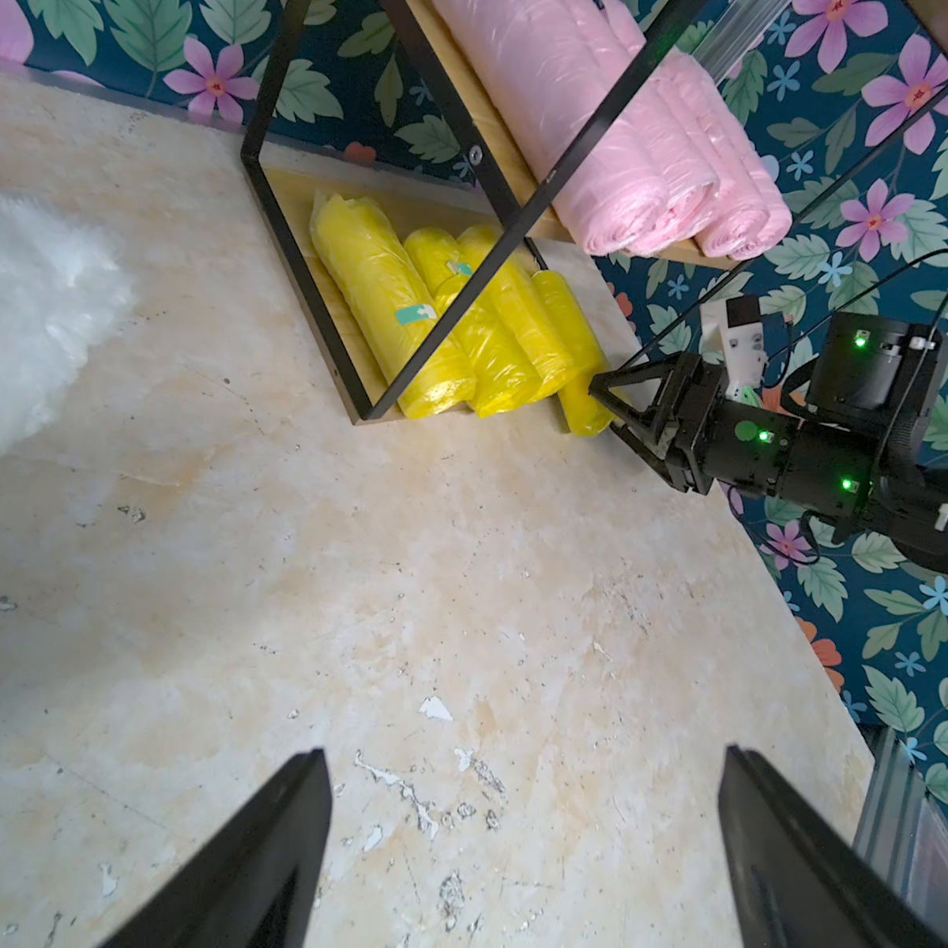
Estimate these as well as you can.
If the wrist camera were rolled a full turn about its viewing axis before the shot, which side of the yellow roll seen at 358,248 would the outermost pink roll seen at 521,41 appear on, right or left? -> right
From the camera's view, which side of the yellow roll seen at 358,248 faces away from the outermost pink roll seen at 521,41, left or right, so a sideways reach there won't hit the outermost pink roll seen at 521,41? -> left
